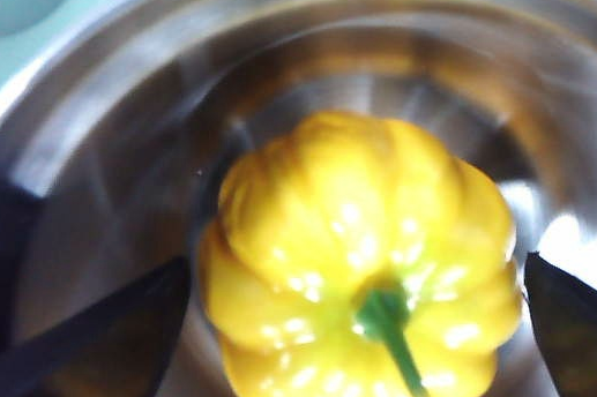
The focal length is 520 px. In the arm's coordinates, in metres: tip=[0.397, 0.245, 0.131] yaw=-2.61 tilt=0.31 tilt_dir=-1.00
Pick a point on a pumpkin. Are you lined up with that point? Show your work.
Pumpkin: at (362, 320)
Where the gripper would land: (360, 272)
Offset right in the picture ≈ 0.001 m
Offset up in the picture ≈ -0.005 m
Picture right, in the arm's axes = (cos(yaw), sin(yaw)) = (cos(-2.61), sin(-2.61)) = (-0.862, -0.507)
Picture up, in the arm's axes = (-sin(yaw), cos(yaw)) = (0.507, -0.862)
Move = offset right · picture right + offset up · picture up = 0.001 · (-0.862, -0.507) + (-0.005) · (0.507, -0.862) = (-0.003, 0.004) m
New position = tip + move = (0.397, 0.245) + (-0.003, 0.004) = (0.394, 0.249) m
Distance to move = √((-0.003)² + 0.004²) = 0.005 m
Lined up (within 0.02 m)? 0.005 < 0.02, so yes
